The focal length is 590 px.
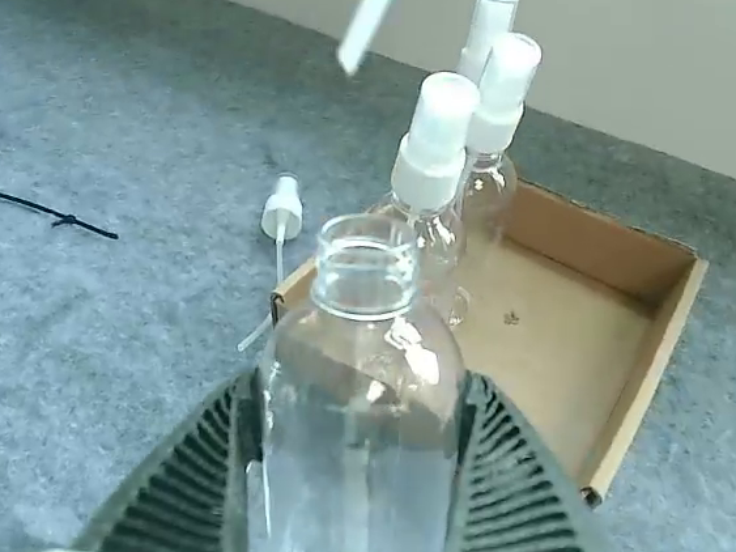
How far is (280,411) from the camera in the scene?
0.110m

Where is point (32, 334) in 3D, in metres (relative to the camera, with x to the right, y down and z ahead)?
(-0.159, 0.028, 0.282)

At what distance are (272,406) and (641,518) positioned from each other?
0.194 metres

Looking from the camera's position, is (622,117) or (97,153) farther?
(622,117)

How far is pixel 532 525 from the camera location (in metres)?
0.084

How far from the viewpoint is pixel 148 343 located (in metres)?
0.282

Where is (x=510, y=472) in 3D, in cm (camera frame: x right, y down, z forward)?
(2.3, 3.1, 9.3)

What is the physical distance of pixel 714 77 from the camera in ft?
1.296

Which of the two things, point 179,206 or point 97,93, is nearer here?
point 179,206

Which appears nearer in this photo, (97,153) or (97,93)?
(97,153)

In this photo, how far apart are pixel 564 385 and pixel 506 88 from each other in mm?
146

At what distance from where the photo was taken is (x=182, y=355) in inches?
10.99

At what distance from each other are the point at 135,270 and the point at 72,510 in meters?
0.130

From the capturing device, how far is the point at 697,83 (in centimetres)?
40.2

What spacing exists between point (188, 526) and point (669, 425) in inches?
9.85

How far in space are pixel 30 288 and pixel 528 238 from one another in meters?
0.270

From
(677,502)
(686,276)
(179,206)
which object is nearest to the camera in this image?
(677,502)

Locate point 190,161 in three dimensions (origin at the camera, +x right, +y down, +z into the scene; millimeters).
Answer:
(-117, -75, 390)

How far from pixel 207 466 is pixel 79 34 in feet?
1.738

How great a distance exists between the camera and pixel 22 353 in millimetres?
274

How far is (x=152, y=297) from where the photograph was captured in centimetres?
30.3

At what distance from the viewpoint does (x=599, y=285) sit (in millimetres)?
329

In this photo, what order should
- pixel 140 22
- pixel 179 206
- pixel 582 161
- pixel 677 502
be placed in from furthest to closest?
pixel 140 22
pixel 582 161
pixel 179 206
pixel 677 502
